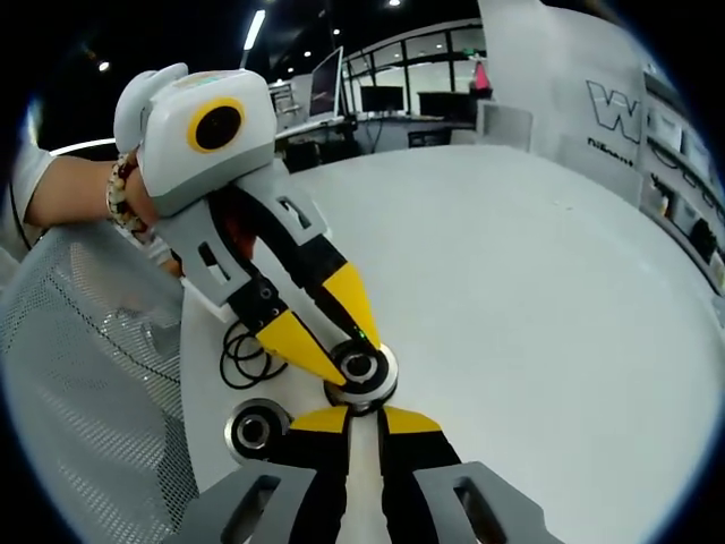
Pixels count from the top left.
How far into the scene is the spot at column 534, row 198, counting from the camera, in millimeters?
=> Approximately 331 millimeters.
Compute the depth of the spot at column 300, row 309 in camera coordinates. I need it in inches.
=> Approximately 7.3 inches.
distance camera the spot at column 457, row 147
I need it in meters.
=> That's 0.659 meters.
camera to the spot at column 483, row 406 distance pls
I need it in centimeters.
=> It's 11.6 centimeters away.
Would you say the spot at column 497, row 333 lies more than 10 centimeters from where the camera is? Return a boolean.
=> true
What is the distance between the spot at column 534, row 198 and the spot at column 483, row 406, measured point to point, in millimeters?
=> My estimate is 393 millimeters.
